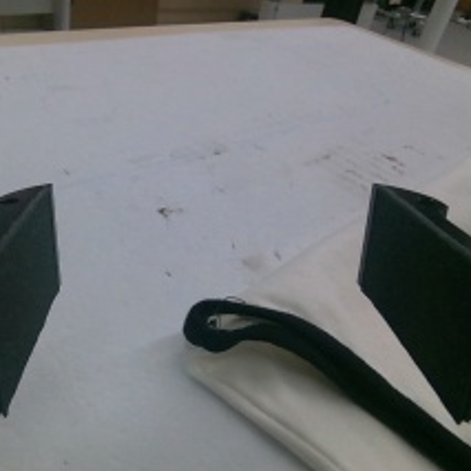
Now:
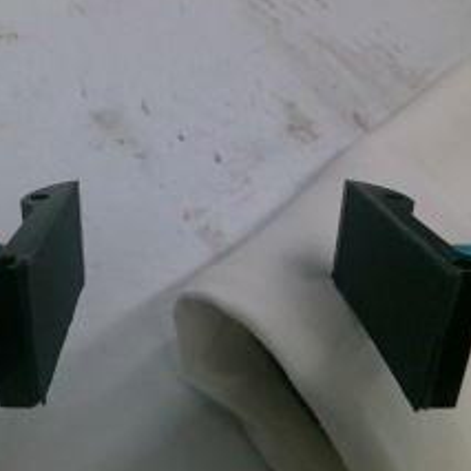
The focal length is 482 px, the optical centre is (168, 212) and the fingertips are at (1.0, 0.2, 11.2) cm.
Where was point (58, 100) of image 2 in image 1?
[217, 252]
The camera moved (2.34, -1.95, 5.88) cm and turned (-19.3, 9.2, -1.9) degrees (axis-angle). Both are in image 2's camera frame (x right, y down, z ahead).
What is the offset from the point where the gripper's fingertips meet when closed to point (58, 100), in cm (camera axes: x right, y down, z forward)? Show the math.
In image 1: (217, 252)
Lens distortion: small
With the camera's turn undone = (217, 252) rotated by (19.3, -9.2, 1.9) degrees = (140, 87)
Parallax in x = 140 - 58 = 82 px
Pixels from centre = 140 - 168 = -28 px
Depth = (focal length * move right - pixels from centre * move ahead) / parallax = (482 * 2.34 - (-28) * 5.88) / 82 = (1127.88 - (-164.64)) / 82 = 1292.52 / 82 = 15.8 cm
Right of the camera = (x - centre x) * depth / focal length = (58 - 168) * 15.8 / 482 = -3.6 cm
Down from the camera = (y - centre y) * depth / focal length = (100 - 212) * 15.8 / 482 = -3.7 cm
Offset = (right, down, depth) - fingertips = (-3.6, -3.7, 15.8) - (1.0, 0.2, 11.2) = (-4.6, -3.9, 4.6) cm
Would the fingertips close on that exact spot? no
